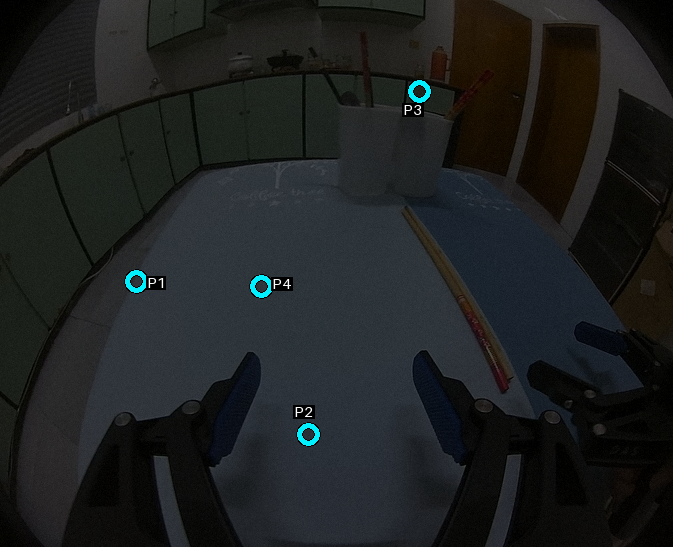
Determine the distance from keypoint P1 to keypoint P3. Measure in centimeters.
199.4 cm

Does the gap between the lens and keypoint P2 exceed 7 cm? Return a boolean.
true

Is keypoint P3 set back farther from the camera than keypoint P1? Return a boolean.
true

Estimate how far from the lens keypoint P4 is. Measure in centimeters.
20.5 cm

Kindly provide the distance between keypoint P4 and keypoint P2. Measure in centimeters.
12.3 cm

